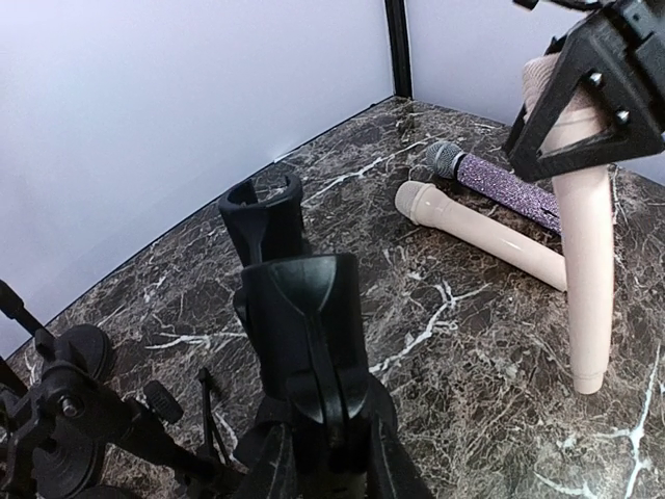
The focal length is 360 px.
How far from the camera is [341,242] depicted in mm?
409

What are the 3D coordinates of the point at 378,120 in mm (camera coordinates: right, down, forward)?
(101, -242, 625)

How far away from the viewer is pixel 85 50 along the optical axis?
0.326m

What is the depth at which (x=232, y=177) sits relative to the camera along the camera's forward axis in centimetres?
56.5

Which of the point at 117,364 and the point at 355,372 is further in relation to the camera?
the point at 117,364

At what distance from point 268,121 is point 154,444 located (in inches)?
20.82

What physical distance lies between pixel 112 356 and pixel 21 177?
256 mm

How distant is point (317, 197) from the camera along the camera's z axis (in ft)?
1.579

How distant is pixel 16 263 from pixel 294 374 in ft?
1.623

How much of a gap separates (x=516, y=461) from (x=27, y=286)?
598 millimetres

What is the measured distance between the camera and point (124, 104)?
395mm

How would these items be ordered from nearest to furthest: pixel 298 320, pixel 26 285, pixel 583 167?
pixel 298 320 < pixel 583 167 < pixel 26 285

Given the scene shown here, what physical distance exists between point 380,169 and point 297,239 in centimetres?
37.3

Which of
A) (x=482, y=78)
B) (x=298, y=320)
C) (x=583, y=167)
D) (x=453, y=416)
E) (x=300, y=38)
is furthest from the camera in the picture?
(x=482, y=78)

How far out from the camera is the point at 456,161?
16.58 inches

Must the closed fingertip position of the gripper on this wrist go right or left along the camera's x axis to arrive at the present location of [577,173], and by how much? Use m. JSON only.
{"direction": "right", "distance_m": 0.123}

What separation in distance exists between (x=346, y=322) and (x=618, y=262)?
0.391 m

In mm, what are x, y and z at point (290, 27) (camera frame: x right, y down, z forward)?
(-56, -370, 511)

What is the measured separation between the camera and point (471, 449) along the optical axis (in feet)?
0.732

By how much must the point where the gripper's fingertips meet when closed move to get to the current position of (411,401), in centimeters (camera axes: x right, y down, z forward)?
(6.8, 6.7, 17.0)

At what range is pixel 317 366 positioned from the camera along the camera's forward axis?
0.084 metres

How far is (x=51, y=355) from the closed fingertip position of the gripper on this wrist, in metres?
0.111

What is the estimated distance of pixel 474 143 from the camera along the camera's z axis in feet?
1.700

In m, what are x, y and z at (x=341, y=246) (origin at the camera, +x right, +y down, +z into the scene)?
(0.020, -0.005, 0.403)

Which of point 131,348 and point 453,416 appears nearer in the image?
point 453,416

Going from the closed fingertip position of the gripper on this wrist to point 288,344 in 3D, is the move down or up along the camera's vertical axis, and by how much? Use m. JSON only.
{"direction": "up", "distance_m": 0.031}

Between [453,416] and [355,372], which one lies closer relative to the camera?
[355,372]
